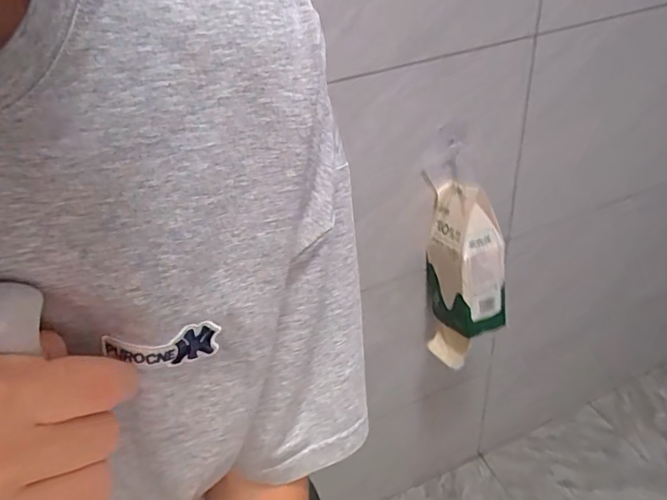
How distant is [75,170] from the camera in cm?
20.8

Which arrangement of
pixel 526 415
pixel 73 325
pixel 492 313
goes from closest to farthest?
pixel 73 325 < pixel 492 313 < pixel 526 415

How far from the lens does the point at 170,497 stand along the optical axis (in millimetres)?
295

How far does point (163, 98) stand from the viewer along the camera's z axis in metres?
0.216

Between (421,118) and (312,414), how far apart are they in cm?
61.1

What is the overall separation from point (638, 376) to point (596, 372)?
0.398 ft

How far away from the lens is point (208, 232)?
0.769ft

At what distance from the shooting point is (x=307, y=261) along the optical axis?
291mm

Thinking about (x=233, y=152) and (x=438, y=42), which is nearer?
(x=233, y=152)

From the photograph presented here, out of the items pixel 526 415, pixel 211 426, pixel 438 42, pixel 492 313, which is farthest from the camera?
pixel 526 415

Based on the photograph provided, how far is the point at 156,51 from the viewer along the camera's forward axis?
0.212m

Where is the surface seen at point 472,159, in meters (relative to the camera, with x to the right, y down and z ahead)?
(0.237, -0.156, 0.892)

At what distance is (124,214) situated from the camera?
21.3 centimetres

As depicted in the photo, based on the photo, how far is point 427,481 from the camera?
58.81 inches

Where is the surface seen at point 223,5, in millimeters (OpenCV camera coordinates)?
(-45, -101, 215)

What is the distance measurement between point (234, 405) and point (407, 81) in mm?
645

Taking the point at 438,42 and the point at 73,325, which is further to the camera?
the point at 438,42

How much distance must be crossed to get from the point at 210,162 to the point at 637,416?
1.778 m

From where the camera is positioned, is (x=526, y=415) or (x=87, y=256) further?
(x=526, y=415)

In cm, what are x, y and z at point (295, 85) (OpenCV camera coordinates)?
(-1.7, -7.4, 23.6)

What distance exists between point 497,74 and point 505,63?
24 millimetres

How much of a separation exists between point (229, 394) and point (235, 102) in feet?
0.504

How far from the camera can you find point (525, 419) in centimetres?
165.6
